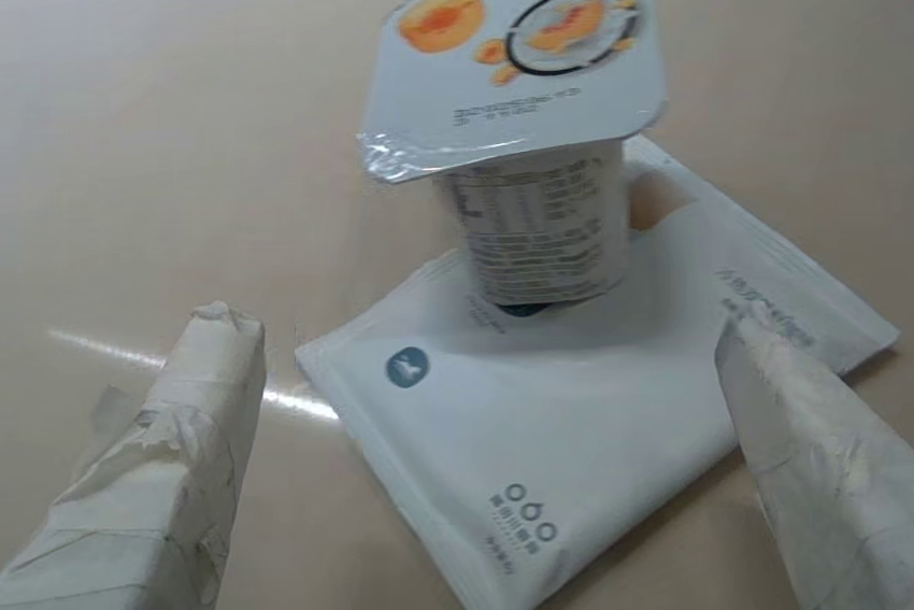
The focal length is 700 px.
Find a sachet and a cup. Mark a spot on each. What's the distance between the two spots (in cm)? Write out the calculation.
Sachet: at (562, 444), depth ≈ 17.5 cm
Cup: at (533, 202), depth ≈ 16.1 cm
Offset in the image plane ≈ 5.8 cm
Depth offset = 17.5 - 16.1 = 1.4 cm
Straight-line distance = √(offset in the image plane² + depth offset²) = √(5.8² + 1.4²) = 6.0 cm
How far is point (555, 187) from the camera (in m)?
0.16
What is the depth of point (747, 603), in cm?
15.9
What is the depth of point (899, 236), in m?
0.19
